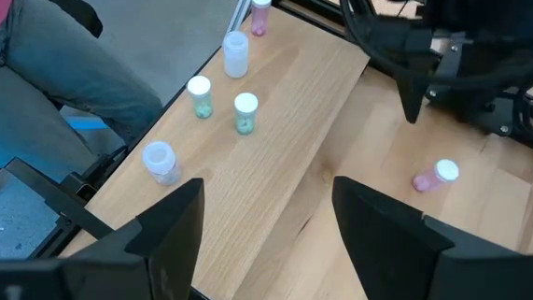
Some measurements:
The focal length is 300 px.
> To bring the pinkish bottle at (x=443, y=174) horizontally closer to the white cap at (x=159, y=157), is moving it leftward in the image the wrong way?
no
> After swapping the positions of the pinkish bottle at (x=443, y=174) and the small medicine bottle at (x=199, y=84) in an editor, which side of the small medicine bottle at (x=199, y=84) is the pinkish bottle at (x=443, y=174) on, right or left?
left
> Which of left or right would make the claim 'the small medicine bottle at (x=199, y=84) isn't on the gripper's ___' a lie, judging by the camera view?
left
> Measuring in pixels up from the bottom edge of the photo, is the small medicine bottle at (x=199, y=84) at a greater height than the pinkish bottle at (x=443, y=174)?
yes
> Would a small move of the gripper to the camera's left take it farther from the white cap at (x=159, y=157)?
no
